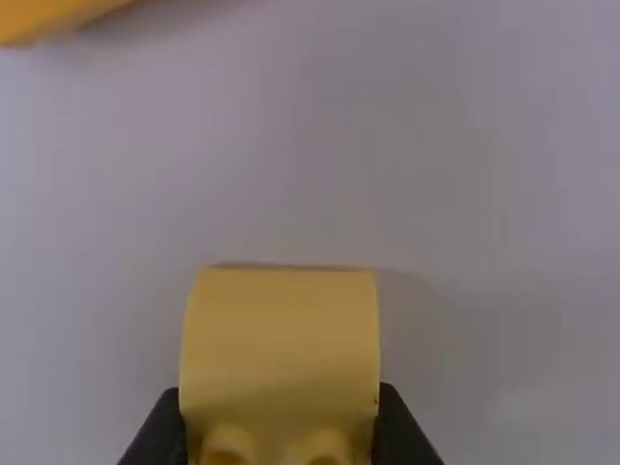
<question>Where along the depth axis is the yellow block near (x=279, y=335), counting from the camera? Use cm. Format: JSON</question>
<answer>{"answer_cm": 7.7}</answer>
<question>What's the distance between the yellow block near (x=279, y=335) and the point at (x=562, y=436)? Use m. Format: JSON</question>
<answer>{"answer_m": 0.065}</answer>
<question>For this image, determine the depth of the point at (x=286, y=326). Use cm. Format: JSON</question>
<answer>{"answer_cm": 7.8}</answer>
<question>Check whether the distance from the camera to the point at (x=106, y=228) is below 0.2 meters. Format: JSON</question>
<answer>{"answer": true}</answer>
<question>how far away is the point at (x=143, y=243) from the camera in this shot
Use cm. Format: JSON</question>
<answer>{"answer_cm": 8.9}</answer>
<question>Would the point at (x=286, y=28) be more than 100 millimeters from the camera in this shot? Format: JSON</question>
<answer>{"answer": false}</answer>
